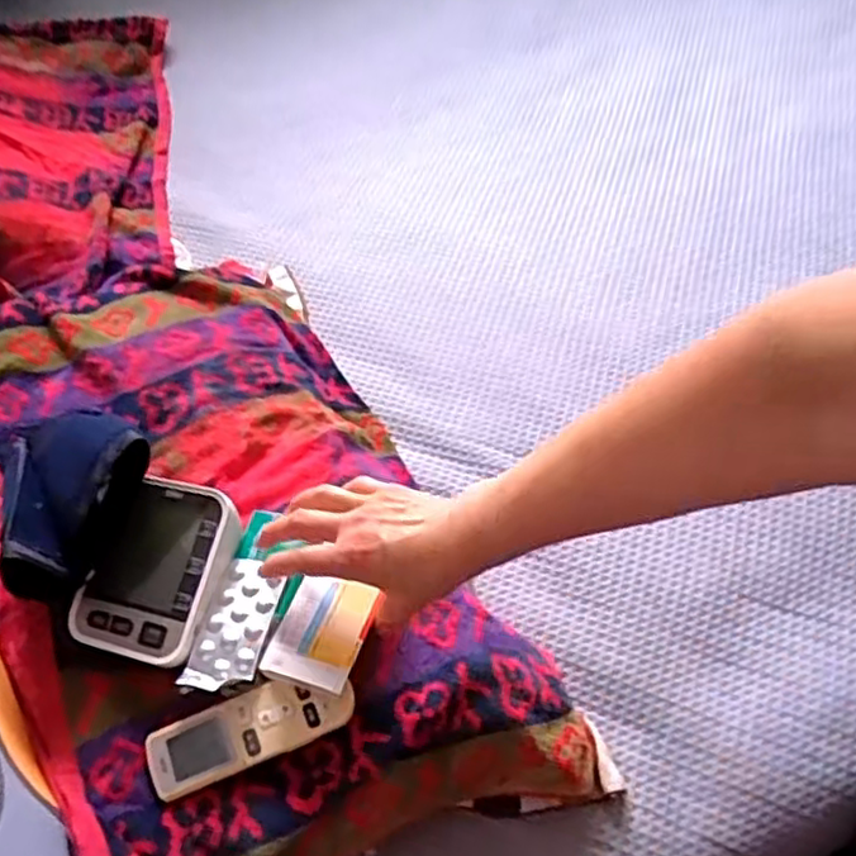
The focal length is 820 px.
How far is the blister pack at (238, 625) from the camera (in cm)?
63.3
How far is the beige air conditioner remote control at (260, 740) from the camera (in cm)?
60.1
